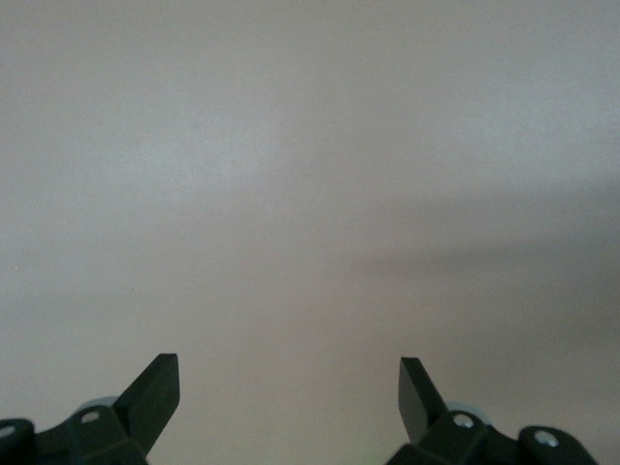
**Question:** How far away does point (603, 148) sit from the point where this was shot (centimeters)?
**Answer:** 55.3 cm

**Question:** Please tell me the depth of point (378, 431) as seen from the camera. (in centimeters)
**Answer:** 62.8 cm

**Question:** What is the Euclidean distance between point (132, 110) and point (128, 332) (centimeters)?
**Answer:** 35.8 cm

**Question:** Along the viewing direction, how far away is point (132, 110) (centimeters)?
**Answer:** 57.3 cm

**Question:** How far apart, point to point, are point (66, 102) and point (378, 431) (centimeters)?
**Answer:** 72.9 cm

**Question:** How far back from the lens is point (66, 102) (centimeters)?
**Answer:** 57.5 cm

